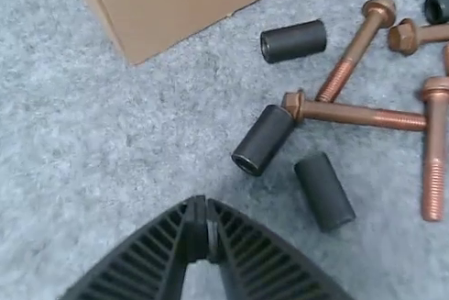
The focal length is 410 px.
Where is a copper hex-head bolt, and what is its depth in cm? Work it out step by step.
Location: (439, 91)
Opposite edges: (438, 220), (439, 77)
Apparent size = √((439 − 438)² + (220 − 77)²) = 143 px
True size ≈ 7.3 cm
Distance = focal length × true size ÷ apparent size = 410 × 7.3 ÷ 143 = 20.9 cm
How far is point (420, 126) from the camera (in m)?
0.216
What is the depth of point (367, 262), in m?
0.198
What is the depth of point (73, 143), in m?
0.222
